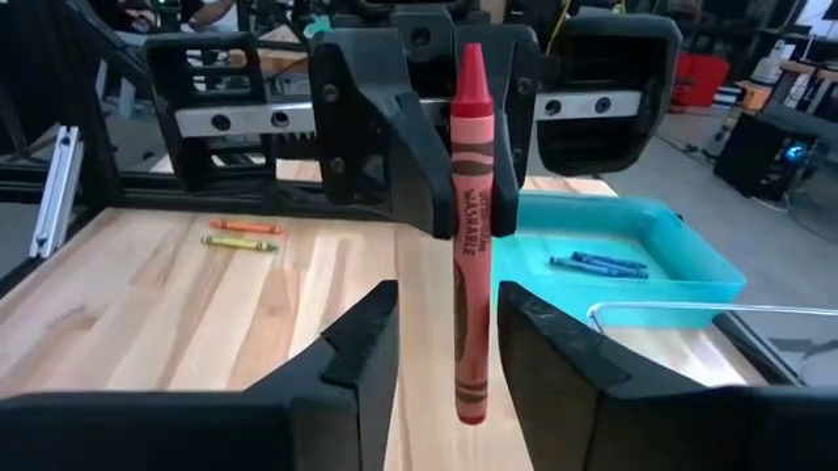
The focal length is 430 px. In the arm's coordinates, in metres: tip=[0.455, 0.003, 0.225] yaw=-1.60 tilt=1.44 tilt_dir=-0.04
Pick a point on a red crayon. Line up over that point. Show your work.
Red crayon: at (469, 236)
Going straight down, the gripper lands at: (456, 304)
Error right in the picture ≈ -0.001 m
Error up in the picture ≈ -0.005 m, ignoring height (the point only appears above the landing spot because of the viewpoint)
Picture right, in the arm's axes = (cos(yaw), sin(yaw)) = (cos(-1.60), sin(-1.60)) = (-0.029, -1.000)
Picture up, in the arm's axes = (-sin(yaw), cos(yaw)) = (1.000, -0.029)
Move = error right × picture right + error up × picture up = -0.001 × (-0.029, -1.000) + (-0.005) × (1.000, -0.029) = (-0.005, 0.001) m
New position = tip + move = (0.455, 0.003) + (-0.005, 0.001) = (0.450, 0.004) m
Distance to move = √((-0.005)² + 0.001²) = 0.005 m
Lined up to begin with (within 0.02 m)? 0.005 < 0.02, so yes
